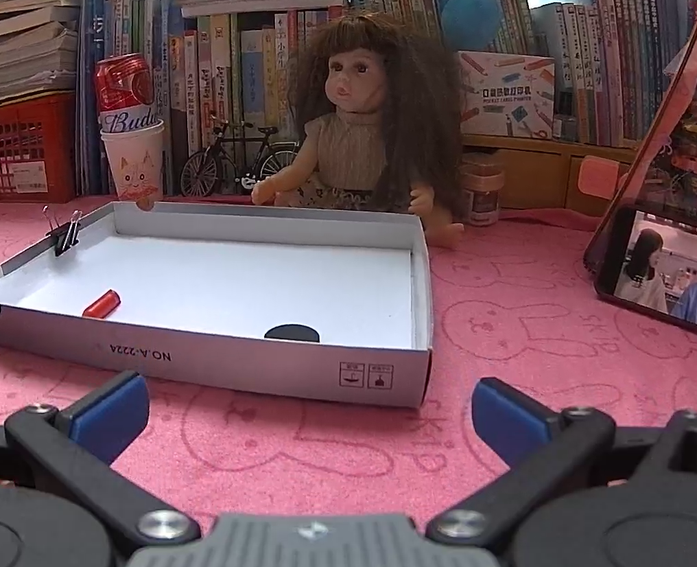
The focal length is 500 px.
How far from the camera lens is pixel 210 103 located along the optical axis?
1.987 feet

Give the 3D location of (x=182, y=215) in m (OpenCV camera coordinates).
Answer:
(-0.159, -0.065, 0.471)

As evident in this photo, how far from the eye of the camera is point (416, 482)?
0.701ft

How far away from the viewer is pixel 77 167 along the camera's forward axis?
0.615m

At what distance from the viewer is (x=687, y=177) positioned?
35.5 centimetres

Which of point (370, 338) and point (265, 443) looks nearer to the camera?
point (265, 443)

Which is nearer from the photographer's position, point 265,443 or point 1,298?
point 265,443

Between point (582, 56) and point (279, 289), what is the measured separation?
452 mm

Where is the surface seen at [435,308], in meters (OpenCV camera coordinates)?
(0.063, 0.018, 0.367)

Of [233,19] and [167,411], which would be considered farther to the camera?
[233,19]

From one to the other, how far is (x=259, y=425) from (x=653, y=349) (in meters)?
0.268

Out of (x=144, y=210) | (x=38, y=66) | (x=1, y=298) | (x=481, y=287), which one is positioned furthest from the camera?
(x=38, y=66)

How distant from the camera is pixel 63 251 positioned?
15.47 inches

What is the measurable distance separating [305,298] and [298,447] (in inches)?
5.96

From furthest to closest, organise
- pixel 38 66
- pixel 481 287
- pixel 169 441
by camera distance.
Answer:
1. pixel 38 66
2. pixel 481 287
3. pixel 169 441

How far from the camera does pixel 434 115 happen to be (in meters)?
0.464

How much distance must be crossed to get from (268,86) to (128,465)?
0.520m

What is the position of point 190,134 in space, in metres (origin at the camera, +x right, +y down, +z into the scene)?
(-0.202, -0.190, 0.617)

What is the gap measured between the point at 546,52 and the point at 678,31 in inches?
7.85

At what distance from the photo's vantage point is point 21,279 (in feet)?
1.099

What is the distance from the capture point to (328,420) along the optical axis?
0.252 meters

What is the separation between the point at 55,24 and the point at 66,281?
15.14 inches

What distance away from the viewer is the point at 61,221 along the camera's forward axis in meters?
0.534
